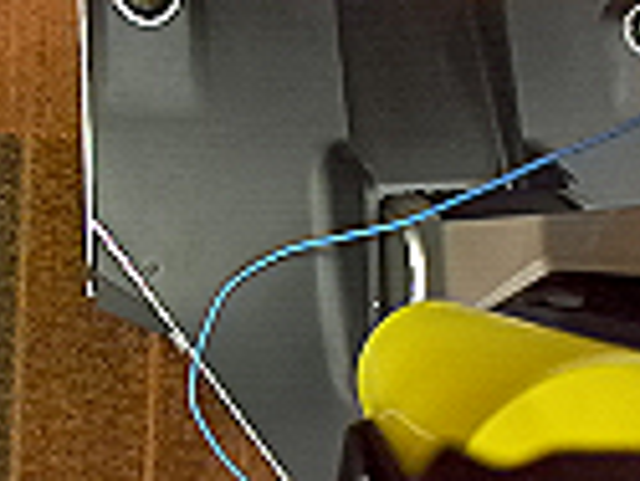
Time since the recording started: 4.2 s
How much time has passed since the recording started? 4.2 s
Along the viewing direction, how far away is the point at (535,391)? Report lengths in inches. 4.5 in
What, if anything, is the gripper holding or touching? It isn't clear from the photo whether the gripper is holding or touching anything.
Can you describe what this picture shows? A blurry close-up shows a dark grey surface with a thin blue curved line across it, a bright yellow rounded object at the lower right, and a brown surface on the left.
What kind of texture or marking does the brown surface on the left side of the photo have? Speckled, with straight lines
